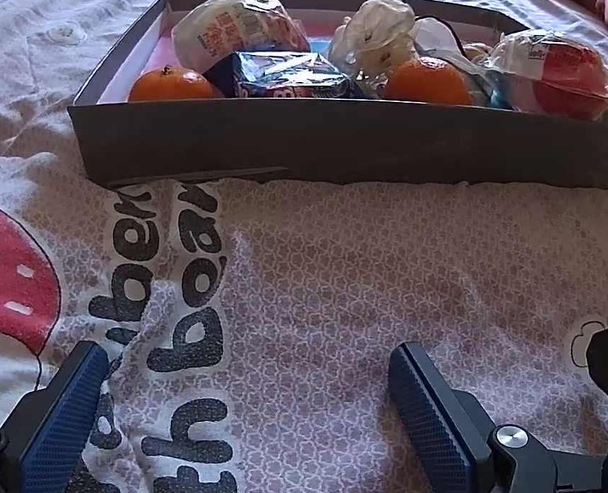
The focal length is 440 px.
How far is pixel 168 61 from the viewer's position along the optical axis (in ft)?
0.858

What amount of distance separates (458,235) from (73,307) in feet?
0.444

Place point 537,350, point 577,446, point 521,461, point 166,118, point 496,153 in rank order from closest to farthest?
point 521,461 → point 577,446 → point 537,350 → point 166,118 → point 496,153

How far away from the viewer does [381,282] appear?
0.142 metres

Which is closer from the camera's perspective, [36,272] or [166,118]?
[36,272]

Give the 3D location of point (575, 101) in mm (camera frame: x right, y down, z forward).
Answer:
(126, -64, 166)

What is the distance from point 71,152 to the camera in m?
0.182

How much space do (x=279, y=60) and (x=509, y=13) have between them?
43.9 centimetres

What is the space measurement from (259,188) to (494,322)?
0.099m

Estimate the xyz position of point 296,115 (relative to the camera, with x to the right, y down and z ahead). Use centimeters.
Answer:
(-0.2, -4.8, 15.9)

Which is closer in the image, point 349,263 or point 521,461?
point 521,461

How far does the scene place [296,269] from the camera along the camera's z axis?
14.1 centimetres

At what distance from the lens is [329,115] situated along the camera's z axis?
0.523 feet

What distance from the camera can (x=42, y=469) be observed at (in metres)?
0.064

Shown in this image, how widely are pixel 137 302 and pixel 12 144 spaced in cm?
14.2

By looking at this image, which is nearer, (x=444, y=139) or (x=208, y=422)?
(x=208, y=422)

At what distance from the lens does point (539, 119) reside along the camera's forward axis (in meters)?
0.168

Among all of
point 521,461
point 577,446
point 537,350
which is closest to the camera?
point 521,461

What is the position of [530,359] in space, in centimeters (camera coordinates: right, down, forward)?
(7.5, 3.7, 12.9)

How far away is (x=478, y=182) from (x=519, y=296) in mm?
66

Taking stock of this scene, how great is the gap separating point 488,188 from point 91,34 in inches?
11.96

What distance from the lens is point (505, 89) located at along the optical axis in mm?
198

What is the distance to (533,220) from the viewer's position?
170mm
